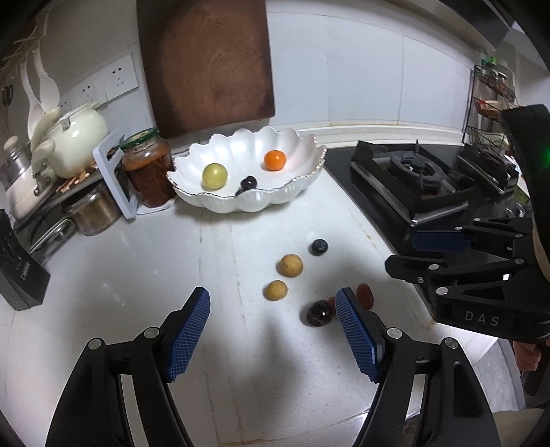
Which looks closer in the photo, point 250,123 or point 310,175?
point 310,175

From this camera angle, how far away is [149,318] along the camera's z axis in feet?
0.701

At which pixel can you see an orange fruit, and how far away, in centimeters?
(275, 160), 40.3 centimeters

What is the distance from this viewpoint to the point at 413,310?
0.195 m

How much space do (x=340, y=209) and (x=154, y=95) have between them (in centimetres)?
43.4

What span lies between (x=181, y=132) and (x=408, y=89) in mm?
652

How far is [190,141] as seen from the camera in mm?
465

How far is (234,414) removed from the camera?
0.136 m

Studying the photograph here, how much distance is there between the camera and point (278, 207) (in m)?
0.348

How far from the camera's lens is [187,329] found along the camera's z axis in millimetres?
80

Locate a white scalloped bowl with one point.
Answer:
(309, 174)

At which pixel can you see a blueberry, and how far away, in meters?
(318, 246), 0.263 meters

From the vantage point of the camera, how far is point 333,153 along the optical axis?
18.67 inches

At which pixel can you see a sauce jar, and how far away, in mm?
(147, 166), 321 mm

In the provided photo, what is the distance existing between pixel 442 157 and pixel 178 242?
712 mm

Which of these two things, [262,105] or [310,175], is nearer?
[310,175]

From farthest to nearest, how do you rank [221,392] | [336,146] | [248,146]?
1. [336,146]
2. [248,146]
3. [221,392]

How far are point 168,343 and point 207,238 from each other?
25.1cm

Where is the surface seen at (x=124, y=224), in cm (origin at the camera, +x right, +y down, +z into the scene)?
(-30.6, -0.2, 36.0)

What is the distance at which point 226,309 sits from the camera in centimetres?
22.3

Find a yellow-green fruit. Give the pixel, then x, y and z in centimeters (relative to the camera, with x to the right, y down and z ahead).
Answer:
(214,175), at (-10.4, -8.3, 35.5)

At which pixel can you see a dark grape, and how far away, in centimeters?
(248, 183), 35.9 centimeters

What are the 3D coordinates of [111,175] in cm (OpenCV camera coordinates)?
(-27.8, -8.5, 28.2)
